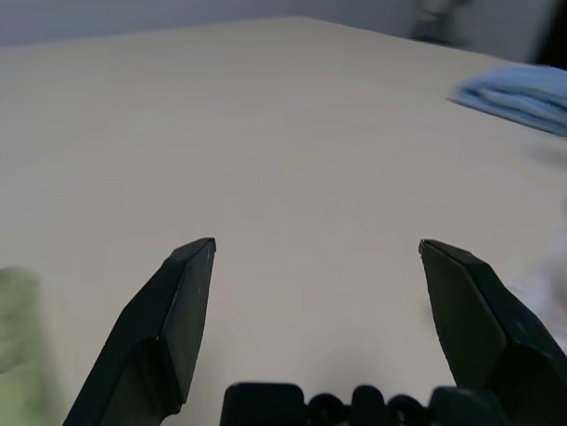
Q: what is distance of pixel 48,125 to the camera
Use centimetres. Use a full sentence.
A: The z-distance from the camera to pixel 48,125 is 46.3 centimetres.
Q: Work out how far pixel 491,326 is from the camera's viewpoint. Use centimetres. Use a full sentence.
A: From the lens, pixel 491,326 is about 7.7 centimetres away.
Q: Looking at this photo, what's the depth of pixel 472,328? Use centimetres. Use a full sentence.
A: The camera is separated from pixel 472,328 by 8.5 centimetres.
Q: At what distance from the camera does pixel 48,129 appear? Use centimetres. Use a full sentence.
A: The estimated depth of pixel 48,129 from the camera is 45.2 centimetres.
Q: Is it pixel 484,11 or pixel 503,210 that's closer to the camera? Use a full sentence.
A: Of pixel 484,11 and pixel 503,210, the lower depth value goes to pixel 503,210.
